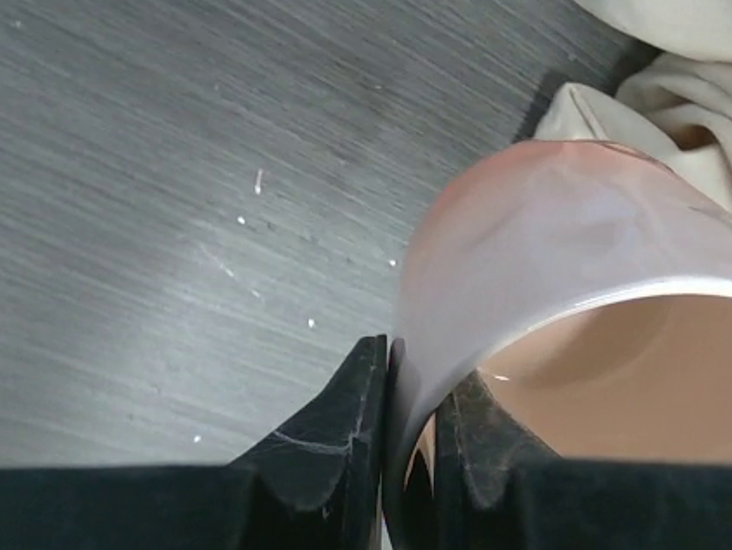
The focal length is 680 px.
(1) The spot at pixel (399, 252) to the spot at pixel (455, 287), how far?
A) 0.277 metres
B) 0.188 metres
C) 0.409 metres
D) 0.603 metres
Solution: B
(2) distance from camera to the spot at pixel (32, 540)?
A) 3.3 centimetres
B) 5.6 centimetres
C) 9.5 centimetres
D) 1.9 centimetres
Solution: A
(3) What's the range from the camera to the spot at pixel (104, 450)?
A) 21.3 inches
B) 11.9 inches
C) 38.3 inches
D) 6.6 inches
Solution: B
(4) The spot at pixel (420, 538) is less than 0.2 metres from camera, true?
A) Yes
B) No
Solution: A
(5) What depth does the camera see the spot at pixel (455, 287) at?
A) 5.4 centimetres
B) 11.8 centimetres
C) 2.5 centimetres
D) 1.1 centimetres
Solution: B
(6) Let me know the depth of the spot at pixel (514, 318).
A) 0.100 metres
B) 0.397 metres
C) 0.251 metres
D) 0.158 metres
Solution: A
